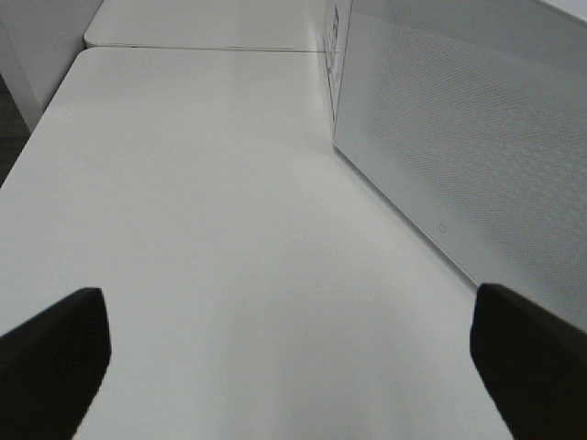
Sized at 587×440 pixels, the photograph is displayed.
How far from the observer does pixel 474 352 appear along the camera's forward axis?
0.122 meters

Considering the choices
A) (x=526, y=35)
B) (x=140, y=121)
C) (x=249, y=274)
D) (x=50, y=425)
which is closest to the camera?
(x=50, y=425)

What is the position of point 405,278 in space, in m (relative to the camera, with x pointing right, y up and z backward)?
(0.093, -0.064, -0.369)

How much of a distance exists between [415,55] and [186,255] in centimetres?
24.0

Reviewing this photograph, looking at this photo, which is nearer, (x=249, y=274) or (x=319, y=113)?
(x=249, y=274)

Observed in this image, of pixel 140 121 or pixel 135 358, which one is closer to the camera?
pixel 135 358

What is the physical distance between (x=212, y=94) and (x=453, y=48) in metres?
0.308

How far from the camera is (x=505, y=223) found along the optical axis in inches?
12.49

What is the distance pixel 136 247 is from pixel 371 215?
209 mm

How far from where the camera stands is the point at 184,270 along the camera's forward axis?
0.369 m

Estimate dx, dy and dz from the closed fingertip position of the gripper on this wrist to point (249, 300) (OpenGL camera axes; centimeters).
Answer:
(-3.3, -4.6, -23.0)

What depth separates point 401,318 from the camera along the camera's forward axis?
344 millimetres

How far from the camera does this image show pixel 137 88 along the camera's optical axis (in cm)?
54.3

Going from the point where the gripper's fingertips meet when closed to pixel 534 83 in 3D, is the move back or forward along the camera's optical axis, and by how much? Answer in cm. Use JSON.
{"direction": "forward", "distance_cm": 14.0}

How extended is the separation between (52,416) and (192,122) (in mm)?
433

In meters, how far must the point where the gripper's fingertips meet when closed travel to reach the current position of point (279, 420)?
0.202

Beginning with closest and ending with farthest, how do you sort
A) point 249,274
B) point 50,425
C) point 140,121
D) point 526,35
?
point 50,425 < point 526,35 < point 249,274 < point 140,121

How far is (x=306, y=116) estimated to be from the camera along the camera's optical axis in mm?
510

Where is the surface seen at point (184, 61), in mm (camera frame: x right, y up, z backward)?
(-137, 177, -583)

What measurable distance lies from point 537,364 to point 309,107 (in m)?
0.450

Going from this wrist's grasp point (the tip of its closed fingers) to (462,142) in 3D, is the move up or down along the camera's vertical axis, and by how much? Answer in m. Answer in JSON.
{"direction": "up", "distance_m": 0.073}

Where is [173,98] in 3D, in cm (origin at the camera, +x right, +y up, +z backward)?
(-13.8, 11.9, -53.2)

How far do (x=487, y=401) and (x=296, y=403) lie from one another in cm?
12.7

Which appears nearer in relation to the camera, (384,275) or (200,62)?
(384,275)

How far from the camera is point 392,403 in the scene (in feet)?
0.986

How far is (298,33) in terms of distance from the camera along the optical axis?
2.079ft

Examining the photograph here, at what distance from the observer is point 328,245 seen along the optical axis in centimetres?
39.0
